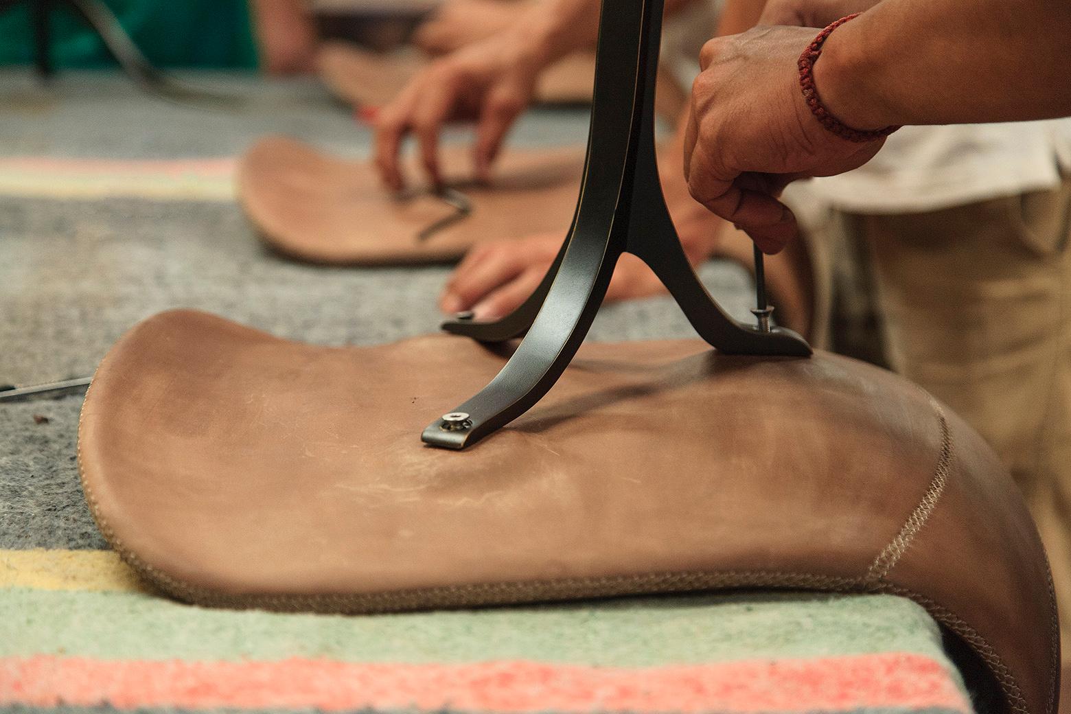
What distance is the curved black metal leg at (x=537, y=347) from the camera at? 805 millimeters
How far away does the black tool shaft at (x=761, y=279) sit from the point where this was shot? 867 millimeters
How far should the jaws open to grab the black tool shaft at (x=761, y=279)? 5 millimeters
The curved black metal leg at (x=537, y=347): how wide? 26 millimeters
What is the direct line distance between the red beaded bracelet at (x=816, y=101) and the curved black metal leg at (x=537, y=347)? 188 millimeters
